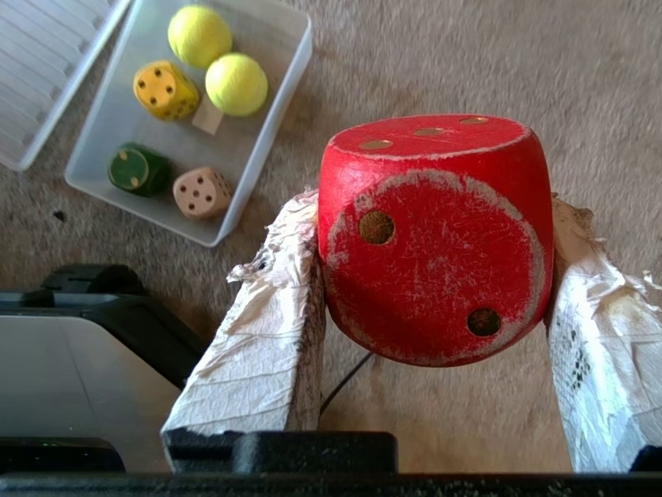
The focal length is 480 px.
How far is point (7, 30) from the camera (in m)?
0.572
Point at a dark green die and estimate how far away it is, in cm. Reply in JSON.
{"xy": [135, 169], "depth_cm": 53.4}
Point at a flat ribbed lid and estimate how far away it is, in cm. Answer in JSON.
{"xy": [7, 56], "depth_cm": 57.4}
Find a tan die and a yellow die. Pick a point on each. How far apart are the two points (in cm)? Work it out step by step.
Tan die: pixel (201, 191), depth ≈ 53.7 cm
Yellow die: pixel (164, 89), depth ≈ 52.7 cm
Offset in the image plane ≈ 11.8 cm
Depth offset = 53.7 - 52.7 = 1.0 cm
Distance = √(offset in the image plane² + depth offset²) = √(11.8² + 1.0²) = 11.8 cm
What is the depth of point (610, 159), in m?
0.583
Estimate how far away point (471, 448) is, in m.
0.627
